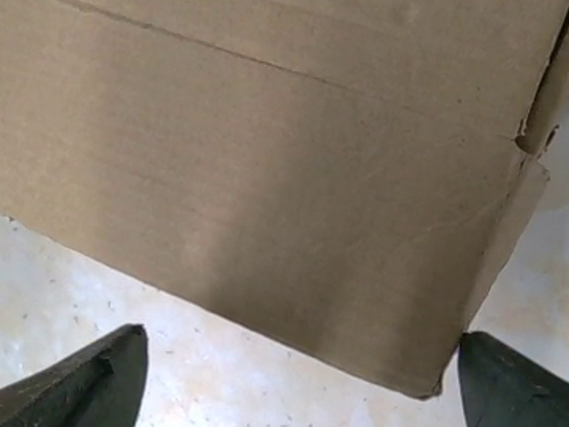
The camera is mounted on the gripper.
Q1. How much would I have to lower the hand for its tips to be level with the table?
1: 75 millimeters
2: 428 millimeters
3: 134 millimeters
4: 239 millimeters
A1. 1: 75 millimeters

